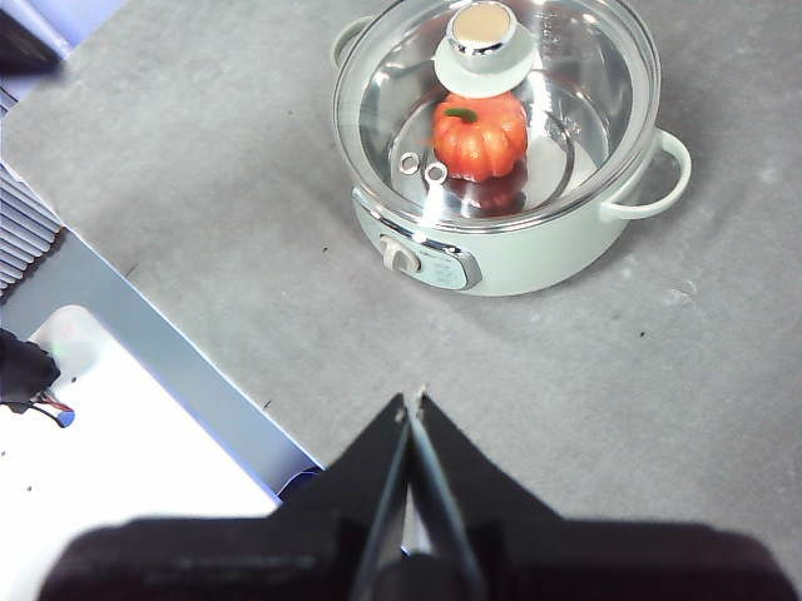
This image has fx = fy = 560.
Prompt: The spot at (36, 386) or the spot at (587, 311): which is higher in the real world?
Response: the spot at (36, 386)

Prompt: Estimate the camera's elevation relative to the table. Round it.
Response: 19 inches

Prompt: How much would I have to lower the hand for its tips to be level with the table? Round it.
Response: 13 inches

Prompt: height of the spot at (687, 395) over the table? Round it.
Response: 0 inches

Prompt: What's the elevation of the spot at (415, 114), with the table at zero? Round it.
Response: 2 inches

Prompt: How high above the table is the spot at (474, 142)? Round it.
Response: 4 inches

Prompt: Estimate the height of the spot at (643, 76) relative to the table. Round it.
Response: 5 inches

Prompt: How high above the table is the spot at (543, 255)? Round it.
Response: 4 inches

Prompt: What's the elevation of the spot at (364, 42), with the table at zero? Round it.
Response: 5 inches

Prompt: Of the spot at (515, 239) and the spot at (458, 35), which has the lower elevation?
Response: the spot at (515, 239)

